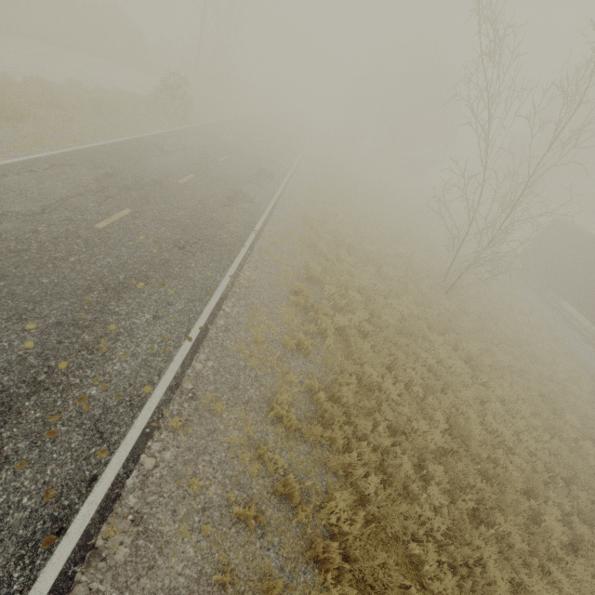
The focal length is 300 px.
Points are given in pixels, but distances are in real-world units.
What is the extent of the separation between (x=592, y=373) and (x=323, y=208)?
16.8 meters

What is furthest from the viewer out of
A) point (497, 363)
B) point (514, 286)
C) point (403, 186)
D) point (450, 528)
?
point (403, 186)

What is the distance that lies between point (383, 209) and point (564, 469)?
19610 mm

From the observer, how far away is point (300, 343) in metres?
8.07

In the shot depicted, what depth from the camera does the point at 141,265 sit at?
762 cm

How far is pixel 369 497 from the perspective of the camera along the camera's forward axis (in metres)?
5.76

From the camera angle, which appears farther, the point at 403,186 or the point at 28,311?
the point at 403,186

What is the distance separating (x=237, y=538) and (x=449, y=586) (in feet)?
11.9

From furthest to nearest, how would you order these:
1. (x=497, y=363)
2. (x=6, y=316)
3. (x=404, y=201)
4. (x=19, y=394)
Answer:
(x=404, y=201)
(x=497, y=363)
(x=6, y=316)
(x=19, y=394)

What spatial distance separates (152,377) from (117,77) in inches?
1154

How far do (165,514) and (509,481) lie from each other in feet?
24.4

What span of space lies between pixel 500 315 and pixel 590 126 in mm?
25760

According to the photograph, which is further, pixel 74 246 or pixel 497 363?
pixel 497 363

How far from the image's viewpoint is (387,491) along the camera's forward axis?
5.66 metres

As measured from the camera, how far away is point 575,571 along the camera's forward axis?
605 cm

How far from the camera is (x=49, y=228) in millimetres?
7266

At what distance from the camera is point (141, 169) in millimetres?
11750

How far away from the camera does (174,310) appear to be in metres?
6.99

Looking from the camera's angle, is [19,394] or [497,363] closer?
[19,394]

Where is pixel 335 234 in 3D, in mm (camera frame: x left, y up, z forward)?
(-1933, 3222, 15273)

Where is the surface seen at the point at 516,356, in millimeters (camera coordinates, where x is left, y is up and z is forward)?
(-9579, -2583, 13016)

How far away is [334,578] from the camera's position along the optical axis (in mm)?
4590
